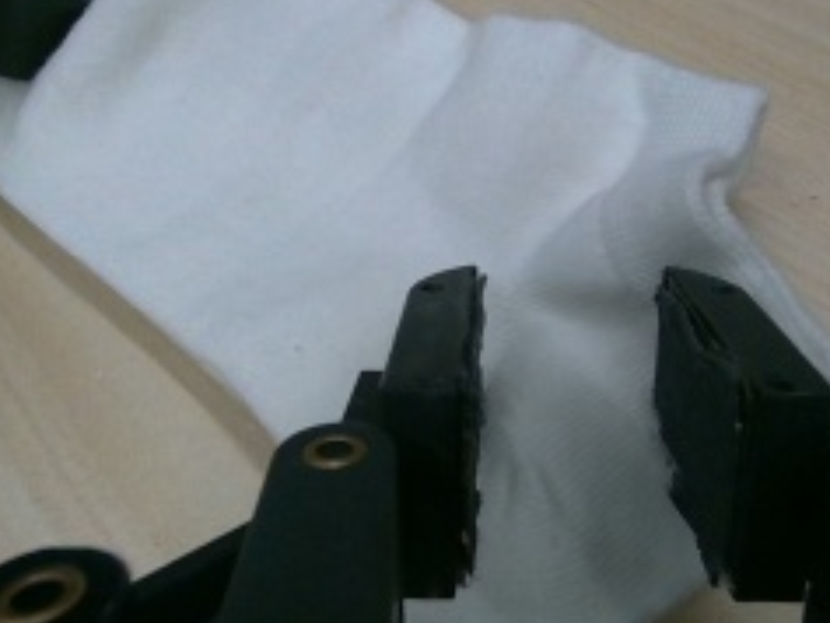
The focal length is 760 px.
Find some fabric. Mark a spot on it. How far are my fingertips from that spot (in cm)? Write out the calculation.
Where the fingertips would meet: pixel (563, 327), depth ≈ 11.2 cm
Fabric: pixel (285, 141), depth ≈ 13.5 cm
Forward = object depth - fingertip depth = 13.5 - 11.2 = 2.3 cm
Right of the fingertips ≈ -4.7 cm
Down from the fingertips ≈ -3.2 cm
Straight-line distance = √(forward² + right² + down²) = √(2.3² + (-4.7)² + (-3.2)²) = 6.1 cm
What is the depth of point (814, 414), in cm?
6.8
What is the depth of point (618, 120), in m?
0.12
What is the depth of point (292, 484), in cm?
6.3
